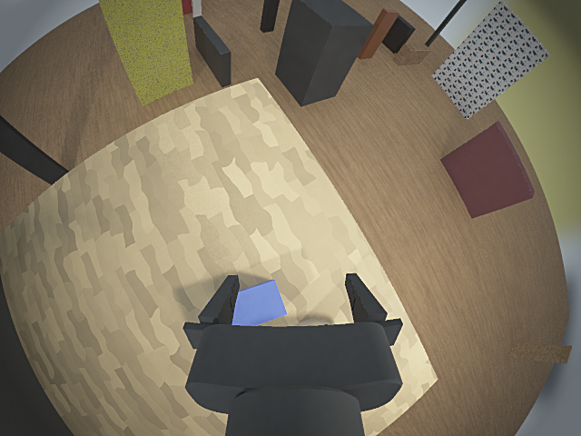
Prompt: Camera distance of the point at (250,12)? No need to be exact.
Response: 180 cm

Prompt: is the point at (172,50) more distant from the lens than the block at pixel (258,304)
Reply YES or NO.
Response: YES

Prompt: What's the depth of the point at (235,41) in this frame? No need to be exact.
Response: 164 cm

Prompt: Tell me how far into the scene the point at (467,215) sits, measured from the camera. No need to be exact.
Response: 168 cm

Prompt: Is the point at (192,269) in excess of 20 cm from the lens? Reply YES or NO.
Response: YES

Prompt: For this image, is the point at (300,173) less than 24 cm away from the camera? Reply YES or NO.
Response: NO

